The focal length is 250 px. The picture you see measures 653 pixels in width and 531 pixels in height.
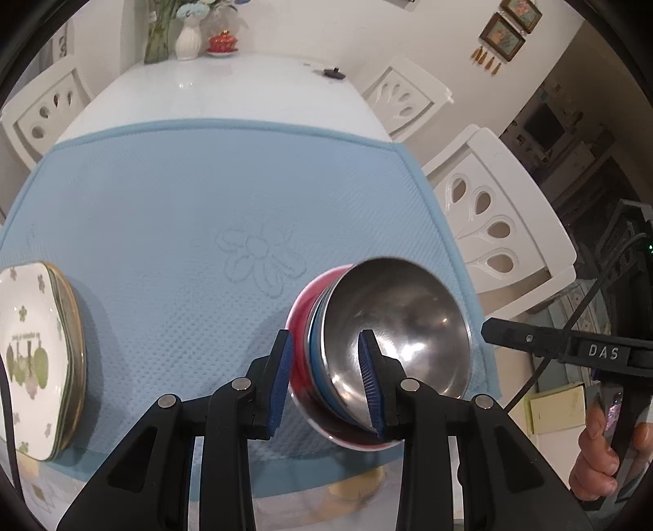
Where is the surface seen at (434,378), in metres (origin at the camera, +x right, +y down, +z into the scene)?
(0.078, 0.075, 0.156)

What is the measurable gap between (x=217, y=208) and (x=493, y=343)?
0.939ft

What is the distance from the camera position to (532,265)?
0.309 m

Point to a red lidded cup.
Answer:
(222, 41)

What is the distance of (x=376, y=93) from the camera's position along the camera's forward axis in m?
0.652

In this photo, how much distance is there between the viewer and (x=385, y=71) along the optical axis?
0.614 m

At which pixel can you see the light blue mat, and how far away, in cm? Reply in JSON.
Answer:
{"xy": [163, 204], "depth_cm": 23.1}

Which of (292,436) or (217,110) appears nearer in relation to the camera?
(292,436)

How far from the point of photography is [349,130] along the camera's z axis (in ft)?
1.434

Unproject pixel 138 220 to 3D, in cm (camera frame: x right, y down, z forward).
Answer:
(-19.9, -5.6, 21.3)

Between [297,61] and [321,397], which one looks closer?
[321,397]

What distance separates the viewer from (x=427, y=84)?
1.582ft

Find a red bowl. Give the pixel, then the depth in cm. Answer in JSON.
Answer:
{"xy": [300, 319], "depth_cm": 15.7}

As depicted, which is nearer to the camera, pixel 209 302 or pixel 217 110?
pixel 209 302

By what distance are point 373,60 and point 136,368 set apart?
1085mm

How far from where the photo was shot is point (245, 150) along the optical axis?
30.7 centimetres

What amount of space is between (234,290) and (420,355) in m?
0.167

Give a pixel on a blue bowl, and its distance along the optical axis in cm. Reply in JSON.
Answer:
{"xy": [316, 367], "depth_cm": 12.7}

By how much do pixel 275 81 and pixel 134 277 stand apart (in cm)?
57.3

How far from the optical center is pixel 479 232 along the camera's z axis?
1.274 feet

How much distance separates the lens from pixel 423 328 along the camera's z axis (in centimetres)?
17.3
